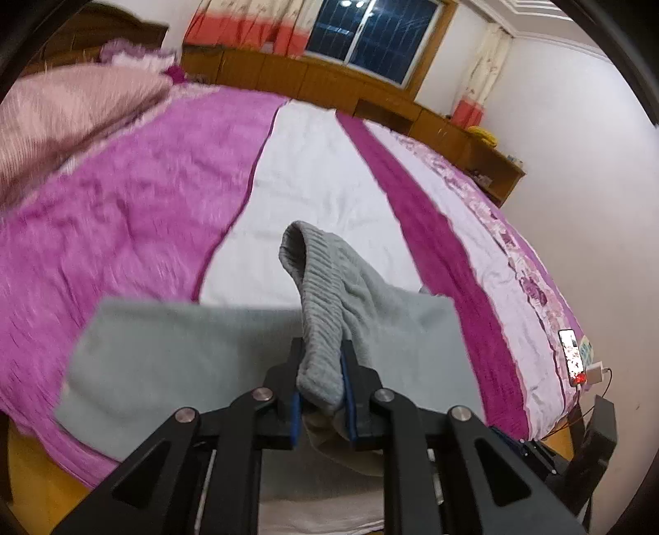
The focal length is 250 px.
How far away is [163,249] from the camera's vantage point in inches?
9.41

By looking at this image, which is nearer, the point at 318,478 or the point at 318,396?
the point at 318,396

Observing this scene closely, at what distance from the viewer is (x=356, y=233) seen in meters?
0.388

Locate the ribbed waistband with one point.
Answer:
[321, 296]

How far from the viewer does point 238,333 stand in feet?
0.681

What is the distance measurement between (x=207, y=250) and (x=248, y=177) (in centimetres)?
21.0

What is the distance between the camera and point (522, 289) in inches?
18.60

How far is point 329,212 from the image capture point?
1.345 ft

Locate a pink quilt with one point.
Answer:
[62,115]

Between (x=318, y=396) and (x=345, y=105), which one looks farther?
(x=345, y=105)

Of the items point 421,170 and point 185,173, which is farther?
point 421,170

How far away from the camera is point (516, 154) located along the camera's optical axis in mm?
1583

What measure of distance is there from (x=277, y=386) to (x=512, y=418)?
0.364 metres

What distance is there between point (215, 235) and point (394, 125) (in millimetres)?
2457

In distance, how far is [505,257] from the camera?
0.543m

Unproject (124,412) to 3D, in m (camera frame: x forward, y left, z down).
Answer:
(0.125, 0.143, 0.097)

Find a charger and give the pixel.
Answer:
[595,373]

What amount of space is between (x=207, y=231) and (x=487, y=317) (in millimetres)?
447

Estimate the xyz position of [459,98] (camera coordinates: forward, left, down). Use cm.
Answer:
(195.9, -160.4, -207.0)

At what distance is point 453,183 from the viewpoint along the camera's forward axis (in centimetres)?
86.4
